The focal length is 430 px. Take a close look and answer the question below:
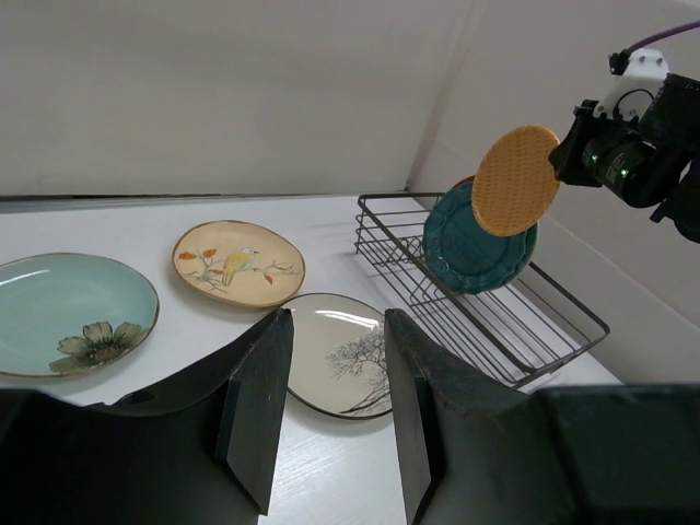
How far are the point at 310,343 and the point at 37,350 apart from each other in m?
0.31

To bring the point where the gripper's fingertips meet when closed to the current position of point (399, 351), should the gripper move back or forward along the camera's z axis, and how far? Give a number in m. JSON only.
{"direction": "back", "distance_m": 0.046}

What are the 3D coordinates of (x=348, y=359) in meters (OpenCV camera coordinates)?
(-0.007, 0.124, 0.587)

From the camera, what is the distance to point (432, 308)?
2.455 feet

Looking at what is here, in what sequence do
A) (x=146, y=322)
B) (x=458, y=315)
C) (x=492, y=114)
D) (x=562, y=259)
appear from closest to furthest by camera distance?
(x=146, y=322) < (x=458, y=315) < (x=562, y=259) < (x=492, y=114)

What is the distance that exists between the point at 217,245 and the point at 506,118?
0.66 metres

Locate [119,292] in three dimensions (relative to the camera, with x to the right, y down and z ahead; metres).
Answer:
(-0.297, 0.030, 0.540)

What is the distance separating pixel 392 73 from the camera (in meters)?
0.89

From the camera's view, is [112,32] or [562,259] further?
[562,259]

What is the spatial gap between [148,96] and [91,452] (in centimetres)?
72.4

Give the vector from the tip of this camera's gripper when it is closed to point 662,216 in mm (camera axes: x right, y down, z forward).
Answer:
(305, -67, 260)

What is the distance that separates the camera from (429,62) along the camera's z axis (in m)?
0.93

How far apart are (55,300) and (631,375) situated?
3.085 ft

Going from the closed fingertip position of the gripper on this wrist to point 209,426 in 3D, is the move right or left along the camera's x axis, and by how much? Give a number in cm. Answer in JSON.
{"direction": "left", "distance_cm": 1.7}

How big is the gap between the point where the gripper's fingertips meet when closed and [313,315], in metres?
0.48

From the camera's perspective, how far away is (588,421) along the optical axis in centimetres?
3.2

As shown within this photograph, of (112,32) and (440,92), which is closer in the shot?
(112,32)

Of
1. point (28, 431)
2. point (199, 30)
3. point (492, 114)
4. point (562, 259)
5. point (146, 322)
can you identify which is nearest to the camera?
point (28, 431)

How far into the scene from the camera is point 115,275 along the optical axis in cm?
55.2

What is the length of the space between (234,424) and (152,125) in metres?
0.72

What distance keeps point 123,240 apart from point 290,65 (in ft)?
1.34

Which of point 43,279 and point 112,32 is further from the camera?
point 112,32

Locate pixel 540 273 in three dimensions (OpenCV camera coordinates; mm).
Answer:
(384, 11, 872)

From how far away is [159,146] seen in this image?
70.3 cm

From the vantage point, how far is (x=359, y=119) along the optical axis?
35.97 inches

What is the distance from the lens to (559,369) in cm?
73.9

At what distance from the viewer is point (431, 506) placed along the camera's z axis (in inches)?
2.97
